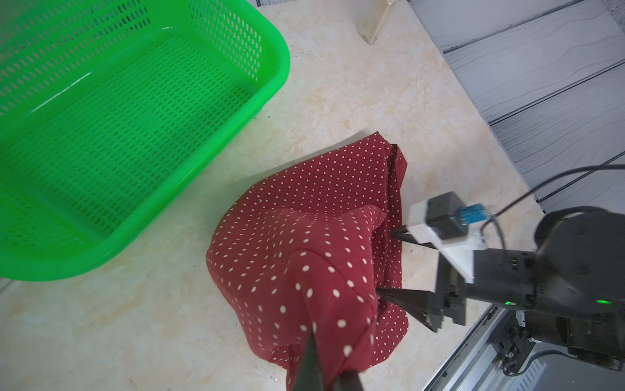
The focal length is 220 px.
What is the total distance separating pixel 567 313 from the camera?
0.184 m

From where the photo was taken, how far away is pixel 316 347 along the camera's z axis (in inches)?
2.94

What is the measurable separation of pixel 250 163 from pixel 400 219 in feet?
0.869

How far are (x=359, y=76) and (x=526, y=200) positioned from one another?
1.533 feet

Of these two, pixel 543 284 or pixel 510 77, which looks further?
pixel 510 77

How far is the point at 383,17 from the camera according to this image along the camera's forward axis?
1.396 ft

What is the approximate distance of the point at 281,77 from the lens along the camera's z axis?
0.958 feet

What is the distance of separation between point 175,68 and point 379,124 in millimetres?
367

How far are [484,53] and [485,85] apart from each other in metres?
0.066

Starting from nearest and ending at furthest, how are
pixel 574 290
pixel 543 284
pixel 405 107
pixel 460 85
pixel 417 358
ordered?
pixel 574 290
pixel 543 284
pixel 417 358
pixel 405 107
pixel 460 85

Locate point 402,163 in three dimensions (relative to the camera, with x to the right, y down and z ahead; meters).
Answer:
(0.162, -0.066, 0.410)

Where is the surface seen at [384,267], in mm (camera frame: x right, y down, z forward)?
(108, 98, 346)

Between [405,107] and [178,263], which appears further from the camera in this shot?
[405,107]

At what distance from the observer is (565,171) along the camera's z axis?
0.499 m

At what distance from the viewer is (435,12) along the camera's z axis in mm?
539

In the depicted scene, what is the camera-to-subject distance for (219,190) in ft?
1.065

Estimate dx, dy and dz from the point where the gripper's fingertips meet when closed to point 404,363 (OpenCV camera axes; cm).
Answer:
(13.8, 18.9, 24.8)

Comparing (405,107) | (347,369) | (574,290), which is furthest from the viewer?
(405,107)

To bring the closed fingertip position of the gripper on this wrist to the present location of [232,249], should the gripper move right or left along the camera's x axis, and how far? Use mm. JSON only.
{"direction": "left", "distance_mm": 88}

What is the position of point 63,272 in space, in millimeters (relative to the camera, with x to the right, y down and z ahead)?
(-213, 56, 184)

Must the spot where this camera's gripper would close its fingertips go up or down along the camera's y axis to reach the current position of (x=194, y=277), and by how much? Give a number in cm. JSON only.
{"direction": "down", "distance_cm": 4.4}

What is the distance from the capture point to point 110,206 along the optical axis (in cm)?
27.6

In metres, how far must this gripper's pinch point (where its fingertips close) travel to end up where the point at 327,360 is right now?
0.027

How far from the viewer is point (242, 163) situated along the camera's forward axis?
1.128 ft

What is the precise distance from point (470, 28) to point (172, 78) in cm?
64.8

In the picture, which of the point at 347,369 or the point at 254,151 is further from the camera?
the point at 254,151

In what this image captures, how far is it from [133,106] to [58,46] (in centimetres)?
8.4
